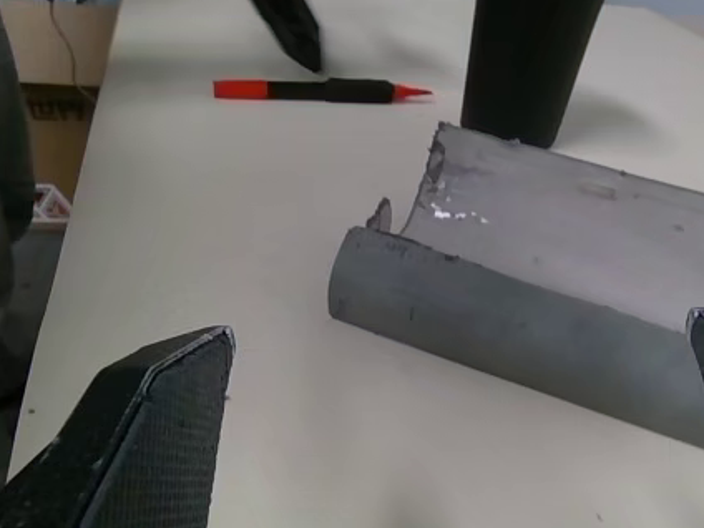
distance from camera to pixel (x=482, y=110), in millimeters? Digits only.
383
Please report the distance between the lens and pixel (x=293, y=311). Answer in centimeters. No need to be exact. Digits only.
25
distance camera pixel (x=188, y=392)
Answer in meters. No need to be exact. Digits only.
0.08
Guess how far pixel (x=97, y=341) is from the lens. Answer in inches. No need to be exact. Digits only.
9
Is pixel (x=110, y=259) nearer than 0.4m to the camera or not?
yes
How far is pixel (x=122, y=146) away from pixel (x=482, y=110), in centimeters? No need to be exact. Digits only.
20
